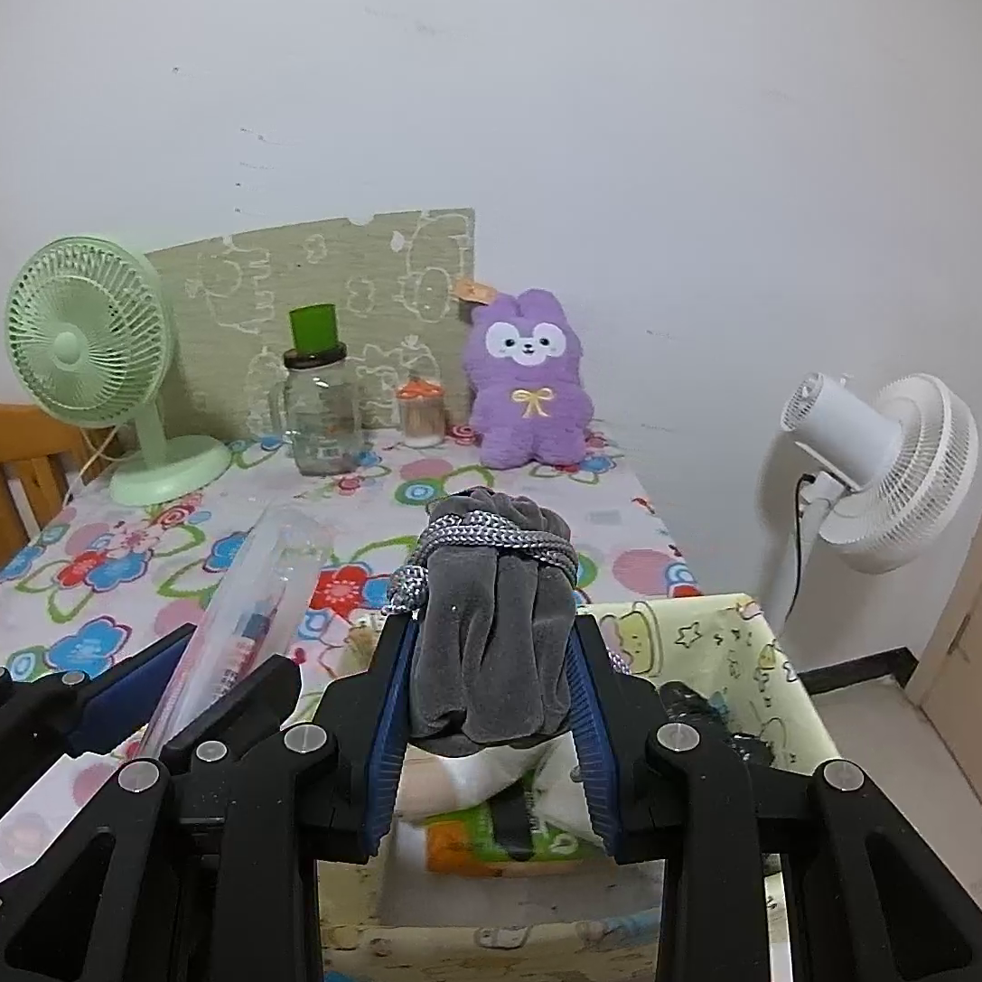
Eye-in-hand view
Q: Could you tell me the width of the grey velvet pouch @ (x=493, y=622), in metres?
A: 0.032 m
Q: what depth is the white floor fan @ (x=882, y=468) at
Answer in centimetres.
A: 58.3 cm
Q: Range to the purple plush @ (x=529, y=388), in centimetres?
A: 59.6 cm
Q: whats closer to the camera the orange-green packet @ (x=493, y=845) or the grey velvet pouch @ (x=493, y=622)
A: The grey velvet pouch
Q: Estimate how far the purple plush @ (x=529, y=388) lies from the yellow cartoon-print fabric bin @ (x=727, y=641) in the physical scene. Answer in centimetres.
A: 39.6 cm
